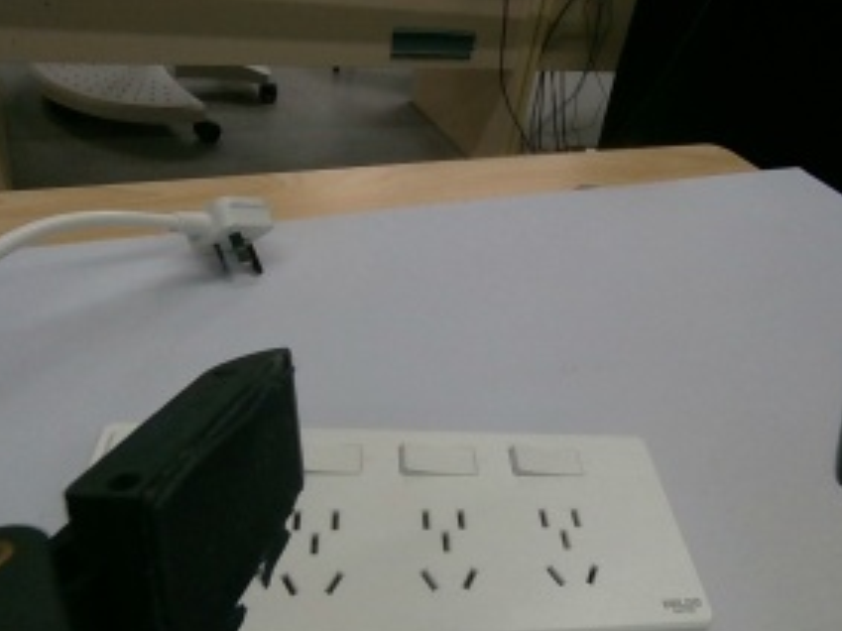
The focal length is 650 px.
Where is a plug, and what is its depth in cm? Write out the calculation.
Position in the image: (233, 221)
Edge pixels: (184, 222), (260, 236)
Apparent span = √((260 − 184)² + (236 − 222)²) = 77 px
Physical span ≈ 4.0 cm
Depth = focal length × physical span ÷ apparent span = 650 × 4.0 ÷ 77 = 33.8 cm
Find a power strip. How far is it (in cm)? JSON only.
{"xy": [483, 555], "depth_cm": 22.4}
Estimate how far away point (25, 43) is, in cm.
112.8
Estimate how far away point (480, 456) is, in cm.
25.6
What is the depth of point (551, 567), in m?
0.23
